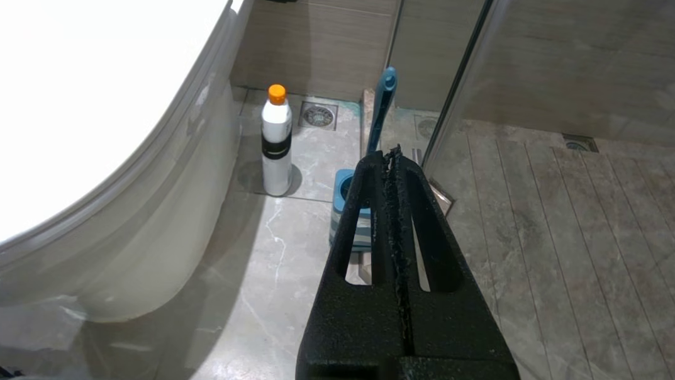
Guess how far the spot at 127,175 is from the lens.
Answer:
17.1 inches.
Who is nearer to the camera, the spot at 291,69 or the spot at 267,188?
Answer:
The spot at 267,188.
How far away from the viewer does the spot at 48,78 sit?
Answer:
18.4 inches.
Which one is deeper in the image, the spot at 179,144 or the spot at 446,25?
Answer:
The spot at 446,25.
